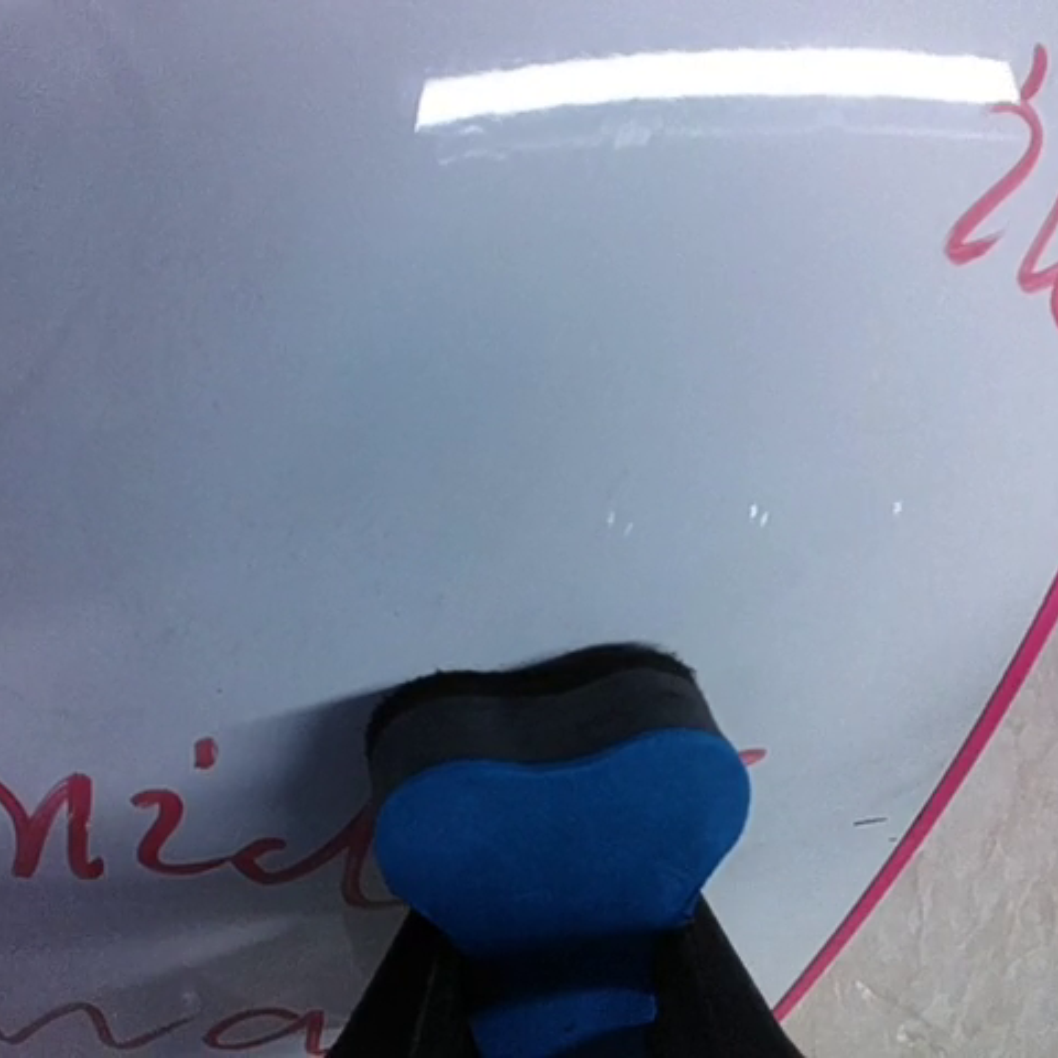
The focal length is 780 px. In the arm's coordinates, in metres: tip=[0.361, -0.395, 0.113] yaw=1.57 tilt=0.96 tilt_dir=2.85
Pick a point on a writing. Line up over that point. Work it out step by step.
Writing: at (1037, 276)
Spot straight below the gripper: (555, 915)
Error right in the image ≈ 0.038 m
Error up in the image ≈ 0.066 m
Image right, in the arm's axes = (cos(yaw), sin(yaw)) = (cos(1.57), sin(1.57)) = (0.001, 1.000)
Image up, in the arm's axes = (-sin(yaw), cos(yaw)) = (-1.000, 0.001)
Move = error right × image right + error up × image up = 0.038 × (0.001, 1.000) + 0.066 × (-1.000, 0.001) = (-0.066, 0.038) m
Goal = tip + move = (0.361, -0.395) + (-0.066, 0.038) = (0.295, -0.357) m
Length of the move = √((-0.066)² + 0.038²) = 0.076 m
Already lined up (within 0.02 m)? 0.076 ≥ 0.02, so no
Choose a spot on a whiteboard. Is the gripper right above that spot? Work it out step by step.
Whiteboard: at (311, 353)
Spot straight below the gripper: (555, 915)
Error right in the image ≈ -0.040 m
Error up in the image ≈ 0.045 m
Image right, in the arm's axes = (cos(yaw), sin(yaw)) = (cos(1.57), sin(1.57)) = (0.001, 1.000)
Image up, in the arm's axes = (-sin(yaw), cos(yaw)) = (-1.000, 0.001)
Move = error right × image right + error up × image up = -0.040 × (0.001, 1.000) + 0.045 × (-1.000, 0.001) = (-0.045, -0.040) m
Goal = tip + move = (0.361, -0.395) + (-0.045, -0.040) = (0.316, -0.435) m
Length of the move = √((-0.045)² + (-0.040)²) = 0.060 m
Lined up (within 0.02 m)? 0.060 ≥ 0.02, so no
